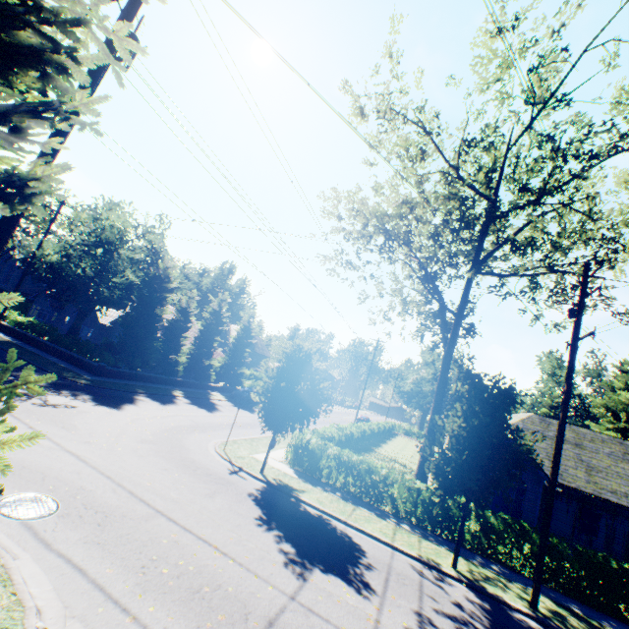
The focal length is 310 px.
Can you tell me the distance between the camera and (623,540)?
61.8 feet

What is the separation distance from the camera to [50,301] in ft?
133

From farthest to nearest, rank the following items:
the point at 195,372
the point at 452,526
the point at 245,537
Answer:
the point at 195,372 → the point at 452,526 → the point at 245,537

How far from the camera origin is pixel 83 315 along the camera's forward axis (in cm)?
2952

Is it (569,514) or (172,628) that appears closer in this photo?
(172,628)

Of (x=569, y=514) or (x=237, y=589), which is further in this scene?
(x=569, y=514)

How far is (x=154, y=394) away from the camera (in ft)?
76.6

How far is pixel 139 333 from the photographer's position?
25938 mm

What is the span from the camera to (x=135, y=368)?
25.1 meters

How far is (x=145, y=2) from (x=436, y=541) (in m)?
17.6

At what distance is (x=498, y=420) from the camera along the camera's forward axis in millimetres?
11383

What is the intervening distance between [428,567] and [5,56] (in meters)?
14.9

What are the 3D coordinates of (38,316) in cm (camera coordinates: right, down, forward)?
(-3772, 34, 4303)

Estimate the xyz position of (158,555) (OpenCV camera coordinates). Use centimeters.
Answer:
(-339, 525, 684)

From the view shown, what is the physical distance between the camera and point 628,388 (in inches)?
1919

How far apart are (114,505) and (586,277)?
17.4 metres

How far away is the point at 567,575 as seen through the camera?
11828 millimetres

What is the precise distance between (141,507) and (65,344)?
23.0m

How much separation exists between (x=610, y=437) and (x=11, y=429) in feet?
112

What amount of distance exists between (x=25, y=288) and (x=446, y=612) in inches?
2397

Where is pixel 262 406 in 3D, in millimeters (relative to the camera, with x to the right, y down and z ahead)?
(-2392, 4260, 14578)

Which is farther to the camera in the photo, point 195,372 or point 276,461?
point 195,372

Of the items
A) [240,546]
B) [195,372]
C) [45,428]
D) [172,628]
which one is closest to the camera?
[172,628]
